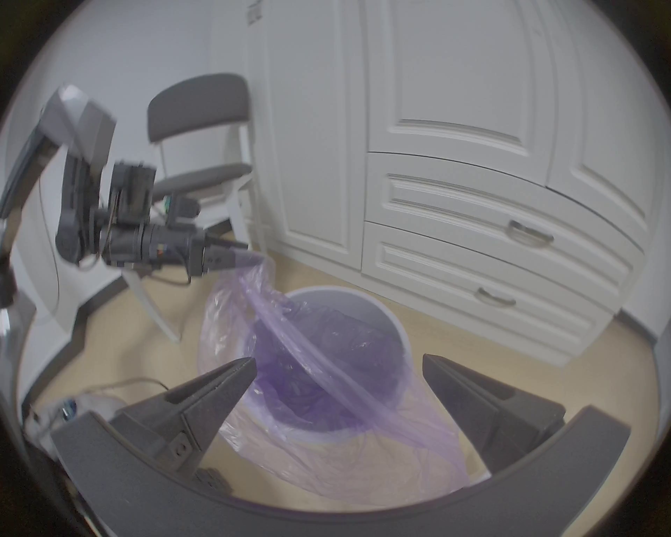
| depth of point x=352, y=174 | 44.4 centimeters. |
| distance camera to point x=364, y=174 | 42.6 centimeters. |
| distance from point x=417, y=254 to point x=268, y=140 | 61.2 centimeters. |
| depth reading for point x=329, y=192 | 51.7 centimeters. |
